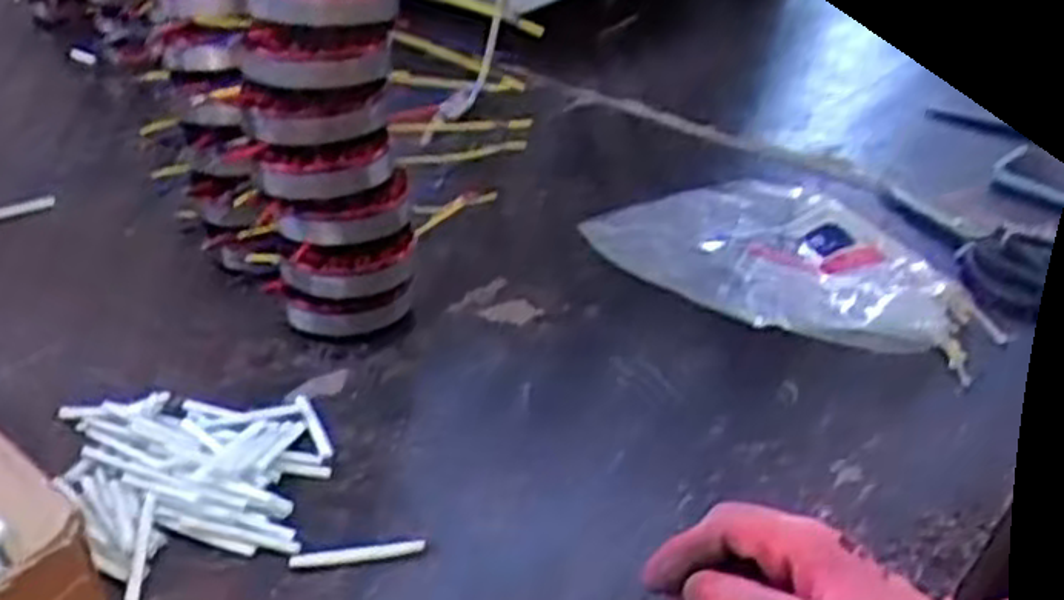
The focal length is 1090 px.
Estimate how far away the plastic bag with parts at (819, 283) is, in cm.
77.3
